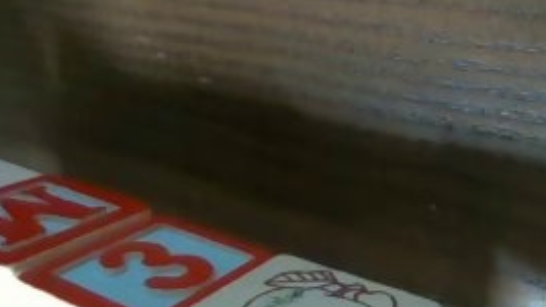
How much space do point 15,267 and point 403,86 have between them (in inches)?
2.78

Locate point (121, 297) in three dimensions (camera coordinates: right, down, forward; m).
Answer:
(-0.021, 0.021, 0.102)

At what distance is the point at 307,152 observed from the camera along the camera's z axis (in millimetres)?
137

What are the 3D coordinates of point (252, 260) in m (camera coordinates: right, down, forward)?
(-0.003, 0.018, 0.110)

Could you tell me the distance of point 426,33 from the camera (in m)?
0.118

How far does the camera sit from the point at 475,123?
4.49 inches

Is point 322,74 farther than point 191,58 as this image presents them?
No

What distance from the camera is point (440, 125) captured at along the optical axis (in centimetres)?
11.8

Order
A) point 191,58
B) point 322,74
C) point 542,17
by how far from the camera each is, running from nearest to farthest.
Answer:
point 542,17 → point 322,74 → point 191,58

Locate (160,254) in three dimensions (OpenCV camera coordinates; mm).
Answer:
(-18, 17, 113)

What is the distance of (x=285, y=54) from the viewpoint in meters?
0.137

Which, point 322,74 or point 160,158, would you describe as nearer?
point 322,74

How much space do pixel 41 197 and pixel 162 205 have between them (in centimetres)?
3.5

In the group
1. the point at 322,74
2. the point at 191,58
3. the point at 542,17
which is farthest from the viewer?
the point at 191,58

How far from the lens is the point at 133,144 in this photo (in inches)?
6.58

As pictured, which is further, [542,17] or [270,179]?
[270,179]

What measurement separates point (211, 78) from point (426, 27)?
0.051 meters

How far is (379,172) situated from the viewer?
12.7 centimetres

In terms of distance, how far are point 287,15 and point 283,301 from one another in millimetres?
61

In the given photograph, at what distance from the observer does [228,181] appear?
15.1 centimetres

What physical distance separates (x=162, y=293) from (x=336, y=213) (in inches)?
1.74

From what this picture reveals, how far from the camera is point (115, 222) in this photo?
0.124 meters

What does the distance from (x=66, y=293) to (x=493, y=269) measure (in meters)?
0.070
